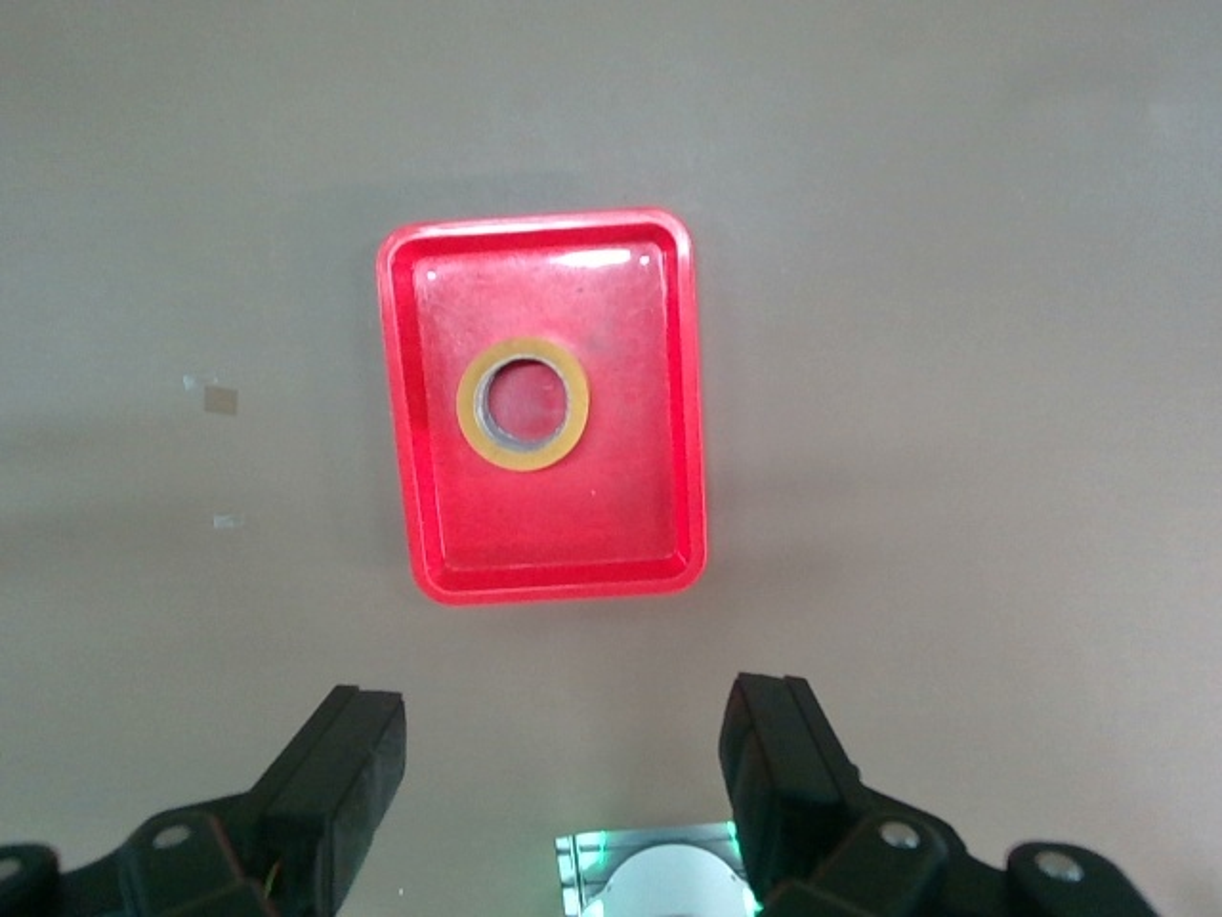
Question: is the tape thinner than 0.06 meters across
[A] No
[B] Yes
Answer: [A] No

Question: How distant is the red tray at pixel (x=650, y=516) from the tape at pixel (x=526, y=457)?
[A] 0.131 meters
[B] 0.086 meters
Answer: [A] 0.131 meters

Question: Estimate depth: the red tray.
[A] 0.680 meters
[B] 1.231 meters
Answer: [A] 0.680 meters

